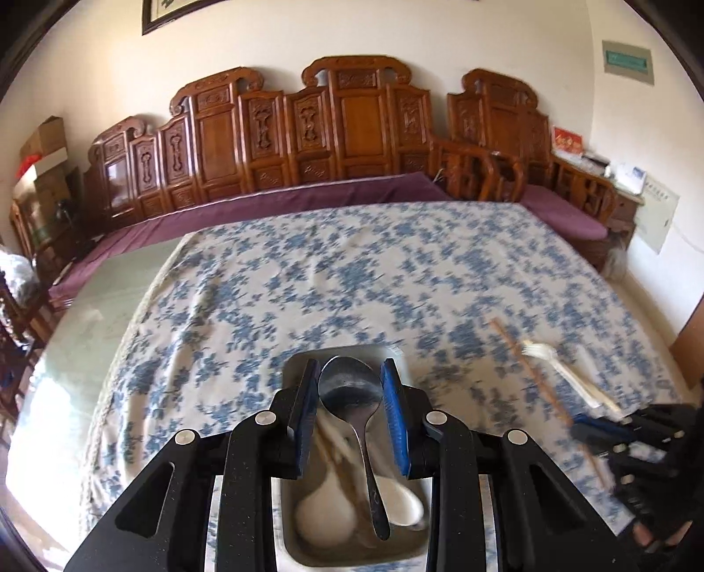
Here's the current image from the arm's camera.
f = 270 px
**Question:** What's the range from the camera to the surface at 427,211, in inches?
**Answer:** 25.0 in

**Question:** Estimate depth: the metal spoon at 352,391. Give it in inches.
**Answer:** 4.8 in

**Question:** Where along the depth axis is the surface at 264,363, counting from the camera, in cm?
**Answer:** 32.7 cm

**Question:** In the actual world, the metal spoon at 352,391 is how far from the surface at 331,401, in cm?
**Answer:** 1.1 cm

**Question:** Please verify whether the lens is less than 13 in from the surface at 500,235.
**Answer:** no

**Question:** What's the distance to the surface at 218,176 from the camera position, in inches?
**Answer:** 44.3 in

